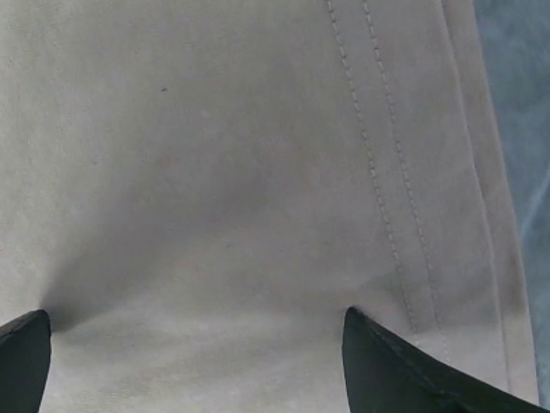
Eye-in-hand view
Query: How far is the fingertip position from the tan cloth located at (x=191, y=139)?
Result: 2.0 inches
